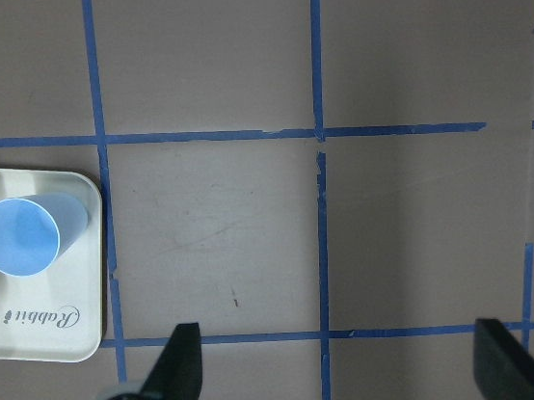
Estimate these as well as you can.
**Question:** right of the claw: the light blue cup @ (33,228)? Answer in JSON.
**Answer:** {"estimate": false}

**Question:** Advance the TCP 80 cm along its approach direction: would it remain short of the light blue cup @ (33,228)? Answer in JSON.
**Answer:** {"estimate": false}

